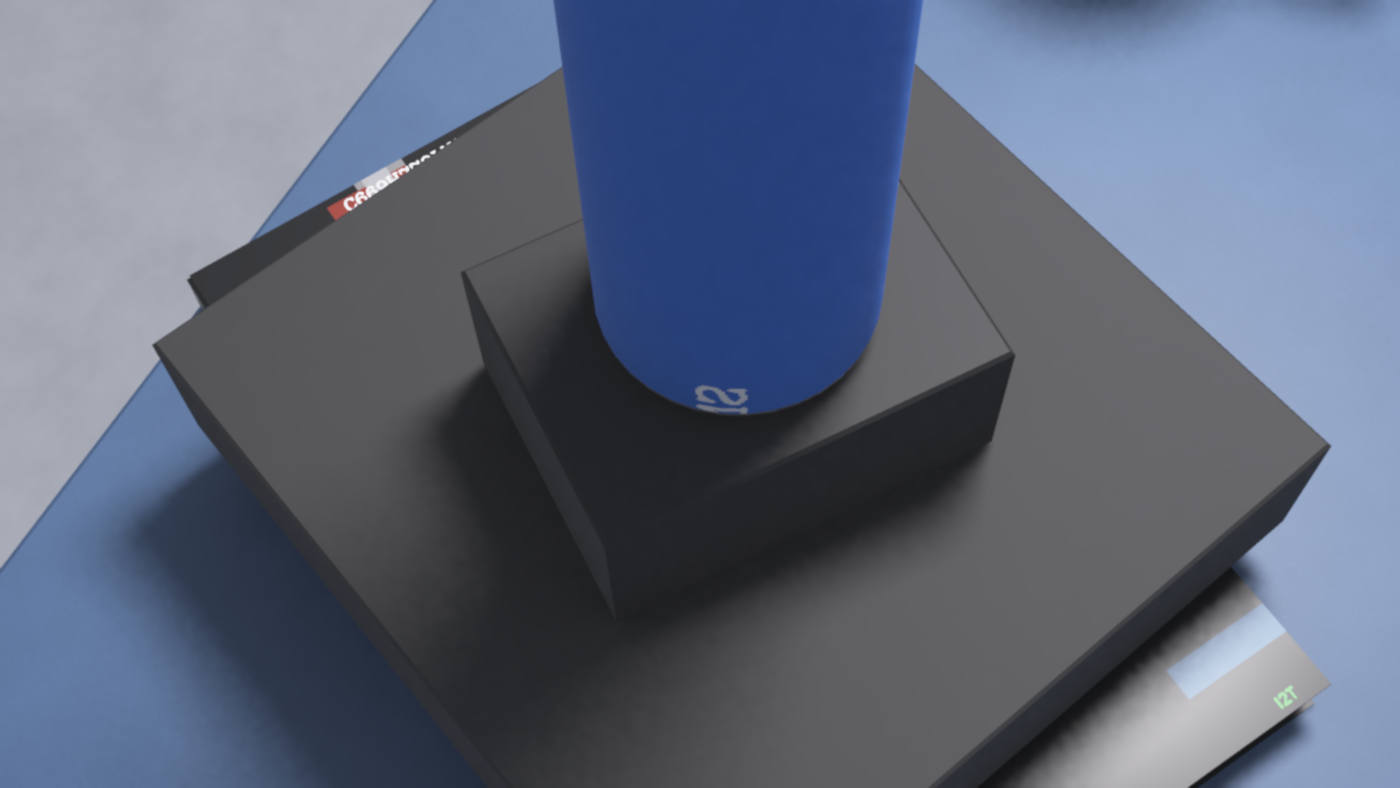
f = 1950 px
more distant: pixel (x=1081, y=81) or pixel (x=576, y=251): pixel (x=1081, y=81)
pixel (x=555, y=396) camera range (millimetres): 354
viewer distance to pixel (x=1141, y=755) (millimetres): 403
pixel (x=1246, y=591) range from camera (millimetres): 419
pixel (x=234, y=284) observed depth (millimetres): 457
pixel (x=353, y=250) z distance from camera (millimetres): 413
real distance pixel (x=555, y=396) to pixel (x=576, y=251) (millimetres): 31
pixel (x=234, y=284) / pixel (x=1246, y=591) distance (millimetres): 239
